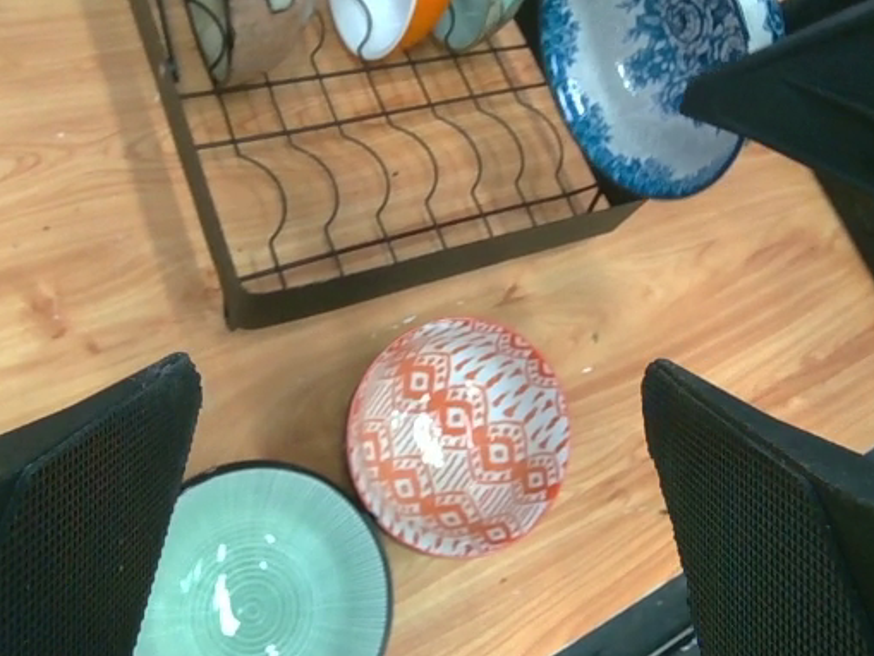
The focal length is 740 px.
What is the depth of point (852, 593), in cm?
7.7
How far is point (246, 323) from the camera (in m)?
0.408
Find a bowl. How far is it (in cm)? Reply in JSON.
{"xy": [455, 414], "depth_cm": 41.2}
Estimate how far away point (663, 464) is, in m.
0.137
